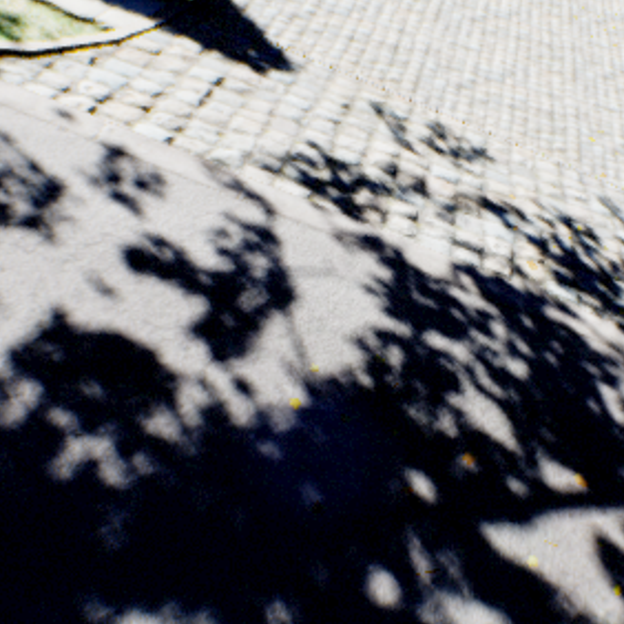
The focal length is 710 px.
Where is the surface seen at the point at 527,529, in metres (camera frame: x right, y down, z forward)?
(1.49, 1.48, 4.74)

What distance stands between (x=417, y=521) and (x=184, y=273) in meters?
2.55

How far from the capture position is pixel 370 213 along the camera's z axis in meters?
6.91

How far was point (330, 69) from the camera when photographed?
9.08 m

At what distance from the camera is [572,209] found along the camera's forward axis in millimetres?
8205

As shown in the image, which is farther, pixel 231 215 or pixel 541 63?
pixel 541 63

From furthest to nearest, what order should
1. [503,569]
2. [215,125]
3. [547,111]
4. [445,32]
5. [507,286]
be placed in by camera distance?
[445,32] → [547,111] → [215,125] → [507,286] → [503,569]

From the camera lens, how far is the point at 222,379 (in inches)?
196

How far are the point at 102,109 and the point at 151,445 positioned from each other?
12.3 feet

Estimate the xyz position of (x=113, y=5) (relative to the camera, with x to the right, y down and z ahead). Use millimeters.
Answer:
(-2204, -3520, 8323)

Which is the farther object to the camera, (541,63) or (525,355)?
(541,63)

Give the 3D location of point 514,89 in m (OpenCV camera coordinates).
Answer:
(3.09, -3.38, 10.24)

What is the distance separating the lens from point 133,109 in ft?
23.1

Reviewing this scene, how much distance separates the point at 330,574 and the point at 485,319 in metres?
2.90

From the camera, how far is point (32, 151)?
616cm

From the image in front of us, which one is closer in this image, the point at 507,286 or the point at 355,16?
the point at 507,286

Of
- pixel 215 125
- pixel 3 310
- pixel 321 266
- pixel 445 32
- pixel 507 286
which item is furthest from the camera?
pixel 445 32

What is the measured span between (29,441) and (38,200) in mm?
2213

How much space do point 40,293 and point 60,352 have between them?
55 centimetres

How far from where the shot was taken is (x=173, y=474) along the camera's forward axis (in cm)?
438

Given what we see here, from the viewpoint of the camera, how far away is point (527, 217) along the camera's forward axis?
7.67m

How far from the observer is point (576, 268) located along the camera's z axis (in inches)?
284

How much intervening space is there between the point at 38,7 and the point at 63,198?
312cm
